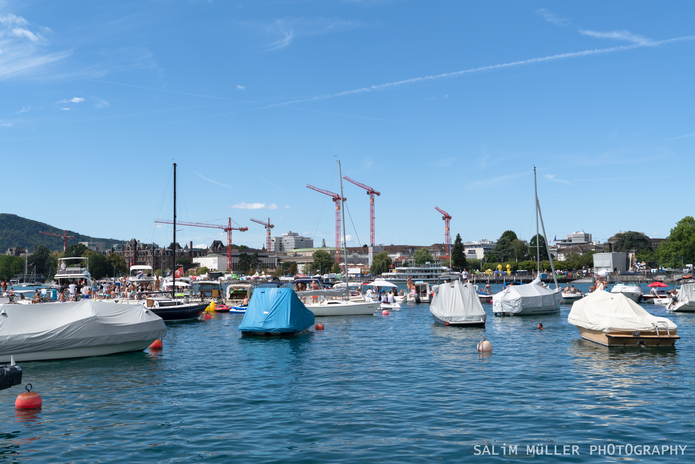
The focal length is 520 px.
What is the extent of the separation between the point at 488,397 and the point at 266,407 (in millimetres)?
7446

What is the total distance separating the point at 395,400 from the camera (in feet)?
57.0

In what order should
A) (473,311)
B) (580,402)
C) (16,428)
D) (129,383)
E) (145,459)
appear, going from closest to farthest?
(145,459) < (16,428) < (580,402) < (129,383) < (473,311)

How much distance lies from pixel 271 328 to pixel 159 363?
1054 cm

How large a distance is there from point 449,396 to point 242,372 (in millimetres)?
9520

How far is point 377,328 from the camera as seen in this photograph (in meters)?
41.9

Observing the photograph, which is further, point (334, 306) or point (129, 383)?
point (334, 306)

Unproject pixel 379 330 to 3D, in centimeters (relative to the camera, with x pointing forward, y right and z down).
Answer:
(4000, 245, 758)

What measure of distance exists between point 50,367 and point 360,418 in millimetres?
16300

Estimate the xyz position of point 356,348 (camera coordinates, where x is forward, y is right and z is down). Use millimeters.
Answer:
(29984, 497, 6723)

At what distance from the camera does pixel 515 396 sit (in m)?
17.7

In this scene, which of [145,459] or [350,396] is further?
[350,396]

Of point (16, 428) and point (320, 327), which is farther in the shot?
point (320, 327)

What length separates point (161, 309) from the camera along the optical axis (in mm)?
46312

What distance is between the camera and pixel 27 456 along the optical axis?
12039mm

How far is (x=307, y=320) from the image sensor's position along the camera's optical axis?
3725 cm

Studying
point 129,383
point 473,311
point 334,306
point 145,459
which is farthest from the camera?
point 334,306

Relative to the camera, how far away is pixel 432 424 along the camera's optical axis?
14.5 m

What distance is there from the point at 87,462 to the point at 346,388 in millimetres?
9622

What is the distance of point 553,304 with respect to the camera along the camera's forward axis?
52750 millimetres

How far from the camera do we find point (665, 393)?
1811cm

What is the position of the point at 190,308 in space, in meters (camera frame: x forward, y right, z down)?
(47.97, -14.47, 7.05)

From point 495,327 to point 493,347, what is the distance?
12.8m
